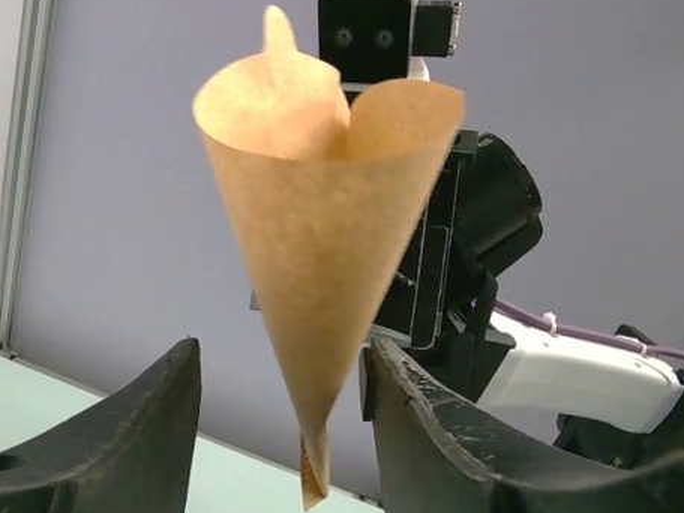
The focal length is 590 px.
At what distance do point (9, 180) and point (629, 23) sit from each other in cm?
83.7

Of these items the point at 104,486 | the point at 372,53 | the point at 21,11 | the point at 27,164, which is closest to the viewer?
the point at 104,486

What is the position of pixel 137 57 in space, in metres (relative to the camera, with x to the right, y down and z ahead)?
(-0.275, -0.267, 0.774)

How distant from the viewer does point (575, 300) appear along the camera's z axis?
2.683 feet

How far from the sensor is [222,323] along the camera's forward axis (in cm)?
88.3

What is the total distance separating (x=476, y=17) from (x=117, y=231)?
1.869ft

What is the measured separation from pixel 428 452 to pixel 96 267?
0.887 m

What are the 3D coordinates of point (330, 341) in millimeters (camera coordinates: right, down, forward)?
(-3, 20, 141)

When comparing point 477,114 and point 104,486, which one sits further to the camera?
point 477,114

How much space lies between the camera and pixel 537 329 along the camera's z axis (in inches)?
16.34

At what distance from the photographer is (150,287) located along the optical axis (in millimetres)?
882

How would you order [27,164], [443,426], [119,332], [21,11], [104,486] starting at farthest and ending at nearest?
[119,332]
[27,164]
[21,11]
[443,426]
[104,486]

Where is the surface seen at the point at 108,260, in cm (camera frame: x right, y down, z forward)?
(-35.9, 0.6, 87.4)

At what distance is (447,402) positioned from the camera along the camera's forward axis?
4.01 inches

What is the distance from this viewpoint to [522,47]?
72.5 centimetres

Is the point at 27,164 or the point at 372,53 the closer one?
the point at 372,53

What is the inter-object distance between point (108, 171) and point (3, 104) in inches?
6.36

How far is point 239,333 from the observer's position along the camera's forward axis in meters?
0.890

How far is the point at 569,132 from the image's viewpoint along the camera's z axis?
75.1cm

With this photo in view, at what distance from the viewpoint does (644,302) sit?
2.654 feet

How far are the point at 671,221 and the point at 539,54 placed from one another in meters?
0.270

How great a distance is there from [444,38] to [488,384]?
0.681ft
